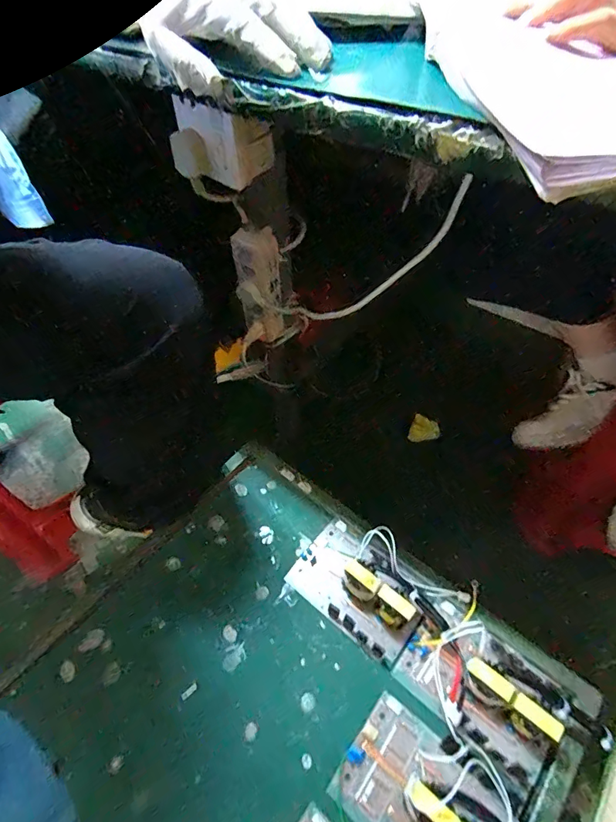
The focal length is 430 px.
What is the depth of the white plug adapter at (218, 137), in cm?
43.0
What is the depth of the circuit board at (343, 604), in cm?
54.4
